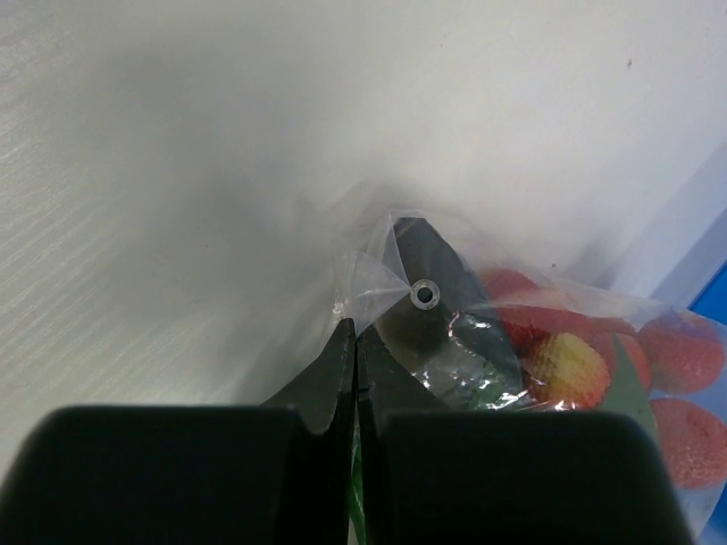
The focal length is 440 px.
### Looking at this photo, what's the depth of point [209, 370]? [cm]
14.8 centimetres

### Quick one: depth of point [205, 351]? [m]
0.146 metres

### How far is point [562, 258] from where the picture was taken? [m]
0.233 metres

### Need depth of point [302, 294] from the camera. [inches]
6.2 inches

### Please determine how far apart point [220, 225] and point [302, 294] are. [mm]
38 millimetres

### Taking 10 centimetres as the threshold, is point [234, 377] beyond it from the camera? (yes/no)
Yes

